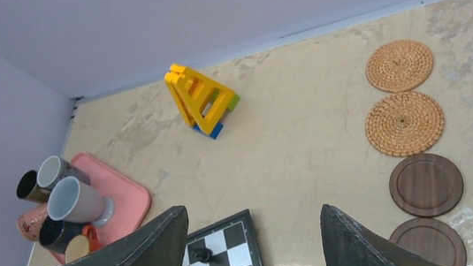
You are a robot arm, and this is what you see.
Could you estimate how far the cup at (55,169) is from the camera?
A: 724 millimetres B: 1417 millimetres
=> A
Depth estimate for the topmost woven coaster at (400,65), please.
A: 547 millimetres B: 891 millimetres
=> A
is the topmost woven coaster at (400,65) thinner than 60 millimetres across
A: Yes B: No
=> B
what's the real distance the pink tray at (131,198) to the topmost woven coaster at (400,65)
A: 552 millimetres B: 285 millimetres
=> A
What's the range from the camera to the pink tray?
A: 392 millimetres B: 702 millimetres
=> B
